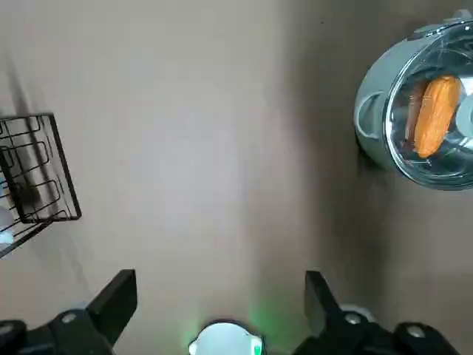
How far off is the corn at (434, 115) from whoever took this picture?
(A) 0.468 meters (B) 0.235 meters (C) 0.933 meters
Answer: A
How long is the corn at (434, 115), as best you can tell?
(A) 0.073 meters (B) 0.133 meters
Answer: B
